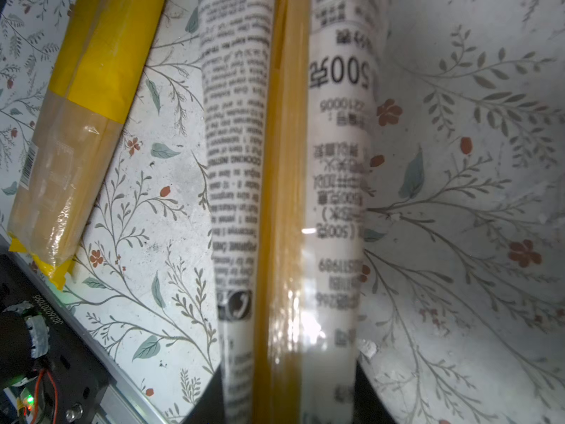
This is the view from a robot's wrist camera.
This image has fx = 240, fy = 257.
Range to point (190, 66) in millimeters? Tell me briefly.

The range from the camera to point (190, 66) is 198 millimeters.

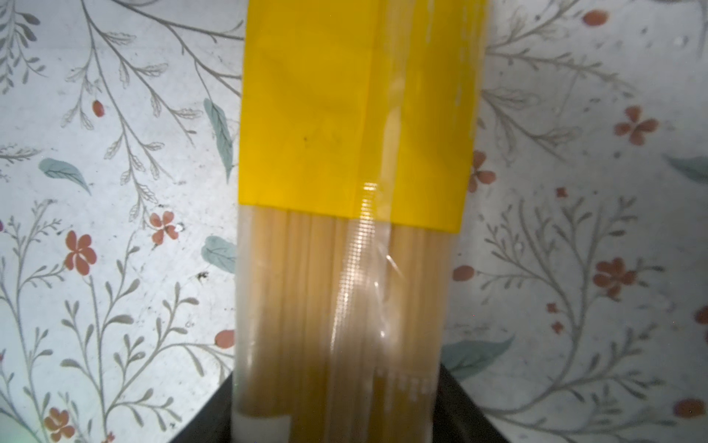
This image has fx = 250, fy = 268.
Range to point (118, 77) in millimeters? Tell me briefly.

The range from the camera to point (118, 77) is 115 millimeters.

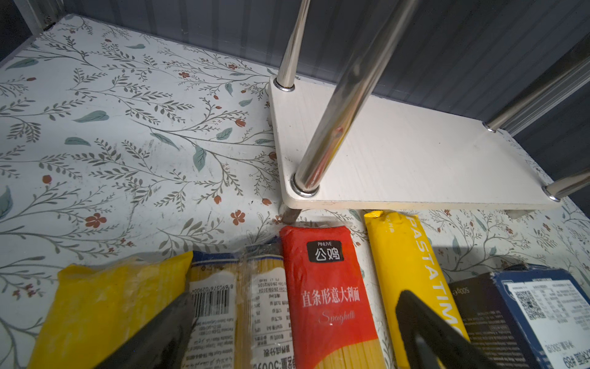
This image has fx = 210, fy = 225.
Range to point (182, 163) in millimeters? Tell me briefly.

The range from the camera to point (182, 163) is 251 millimeters.

